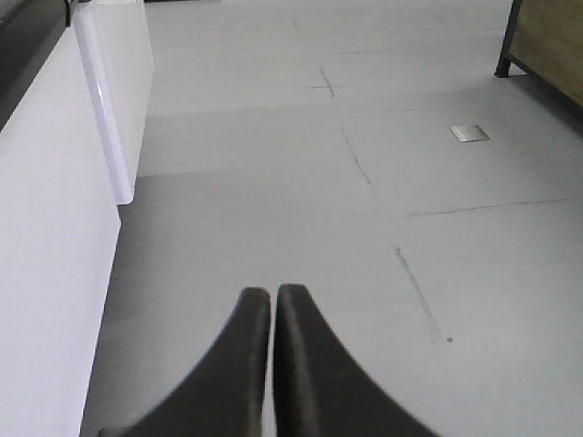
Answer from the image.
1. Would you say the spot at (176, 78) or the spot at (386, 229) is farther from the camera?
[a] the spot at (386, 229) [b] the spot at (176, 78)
b
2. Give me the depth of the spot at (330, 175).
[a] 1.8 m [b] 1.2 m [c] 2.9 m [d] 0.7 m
a
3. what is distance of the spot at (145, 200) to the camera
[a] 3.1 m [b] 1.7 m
b
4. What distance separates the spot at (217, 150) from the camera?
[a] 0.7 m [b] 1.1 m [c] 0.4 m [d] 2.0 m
d
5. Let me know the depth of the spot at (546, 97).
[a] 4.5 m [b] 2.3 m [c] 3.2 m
b
